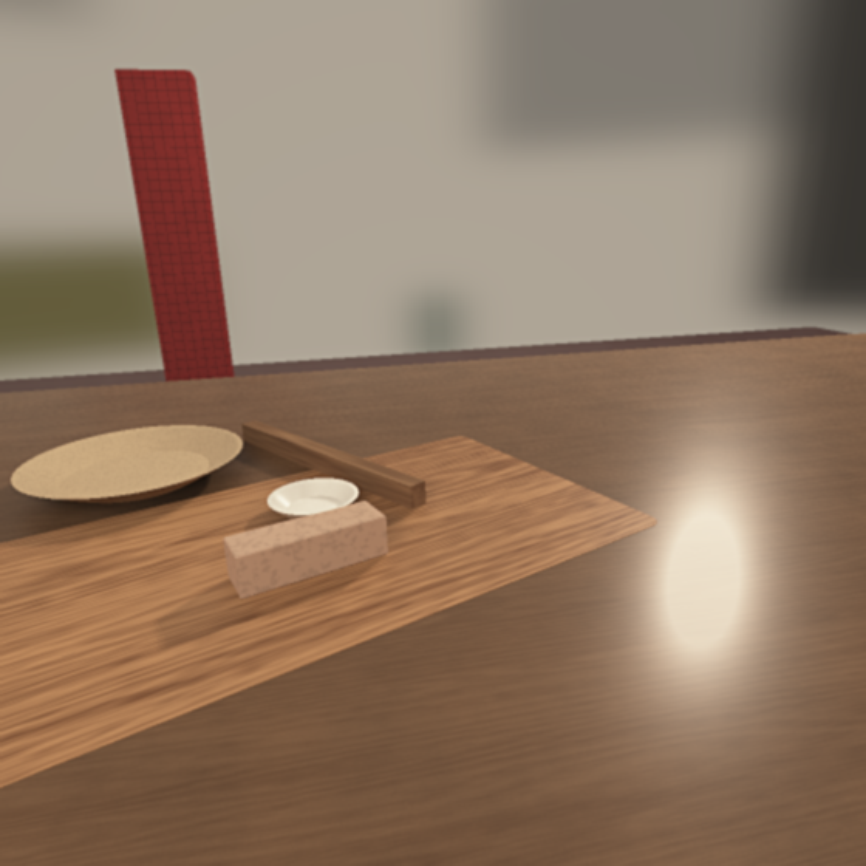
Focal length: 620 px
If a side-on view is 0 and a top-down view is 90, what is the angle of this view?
18°

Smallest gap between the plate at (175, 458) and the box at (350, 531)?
11 cm

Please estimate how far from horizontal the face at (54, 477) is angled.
26°

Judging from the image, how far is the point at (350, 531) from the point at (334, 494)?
9 cm

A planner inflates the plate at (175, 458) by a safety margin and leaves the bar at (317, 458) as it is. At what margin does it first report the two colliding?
2 cm

